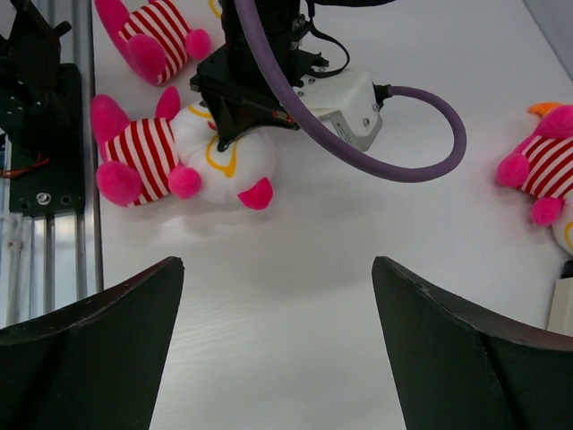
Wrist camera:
Along the camera's viewing axis, pixel x=538, y=257 is 17 inches out.
The distance separating pixel x=220, y=81 and pixel x=202, y=133 is roughly 3 inches.
Of pixel x=414, y=402 and pixel x=220, y=81, the more remote from the camera is pixel x=220, y=81.
The depth of pixel x=26, y=226 is 14 inches.
From pixel x=538, y=257 to pixel x=26, y=226 it is 23 inches.
